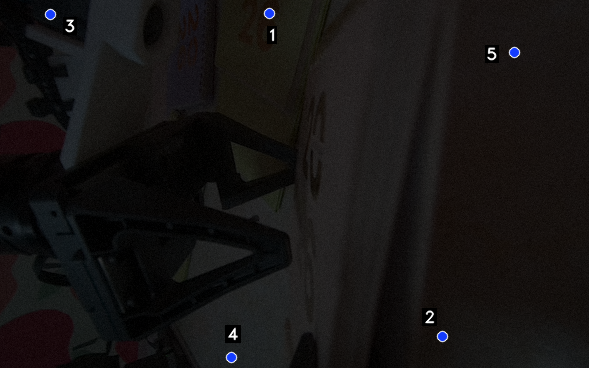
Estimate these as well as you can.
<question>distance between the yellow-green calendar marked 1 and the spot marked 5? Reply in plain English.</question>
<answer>Straight-line distance, the yellow-green calendar marked 1 to the spot marked 5: 7.4 inches.</answer>
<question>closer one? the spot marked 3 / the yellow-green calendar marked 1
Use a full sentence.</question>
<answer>Between the spot marked 3 and the yellow-green calendar marked 1, the one that comes first in depth is the spot marked 3.</answer>
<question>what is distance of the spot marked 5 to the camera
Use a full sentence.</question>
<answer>Seen from the camera, the spot marked 5 lies at a depth of 4.1 inches.</answer>
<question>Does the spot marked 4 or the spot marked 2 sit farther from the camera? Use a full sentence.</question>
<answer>When the spot marked 4 and the spot marked 2 are compared by camera distance, the farther is the spot marked 4.</answer>
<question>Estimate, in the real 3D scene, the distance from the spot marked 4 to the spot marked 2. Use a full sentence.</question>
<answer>The straight-line distance between the spot marked 4 and the spot marked 2 is 10.0 inches.</answer>
